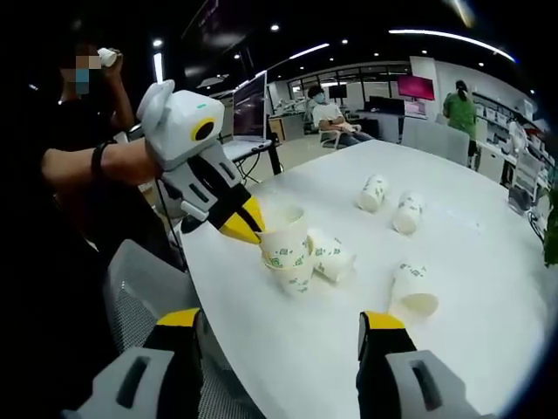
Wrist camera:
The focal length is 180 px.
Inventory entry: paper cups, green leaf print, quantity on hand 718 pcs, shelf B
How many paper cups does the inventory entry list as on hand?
718 pcs
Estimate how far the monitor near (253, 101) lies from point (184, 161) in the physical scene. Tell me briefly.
About 0.52 metres apart.
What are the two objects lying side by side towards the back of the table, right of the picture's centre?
Paper cups
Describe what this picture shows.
In an office, a person's arm reaches in with a white and black hand-held gripper with yellow tips towards patterned paper cups on a white table, with other people and desks in the background.
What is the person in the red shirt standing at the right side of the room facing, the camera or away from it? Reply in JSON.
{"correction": "The person standing at the right is wearing a green shirt, not a red one", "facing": "away from the camera"}
